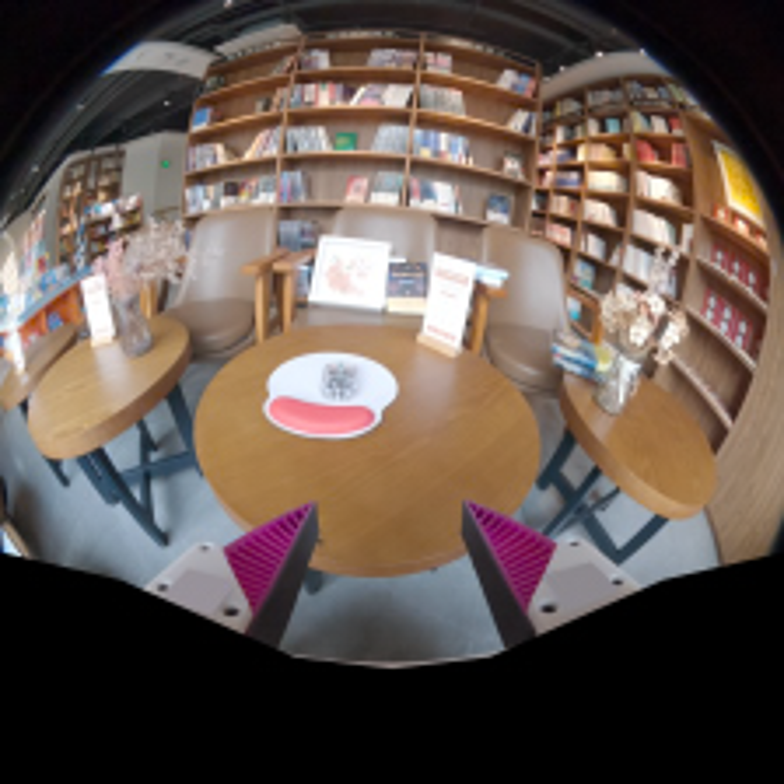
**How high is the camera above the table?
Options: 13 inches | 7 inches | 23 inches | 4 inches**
13 inches

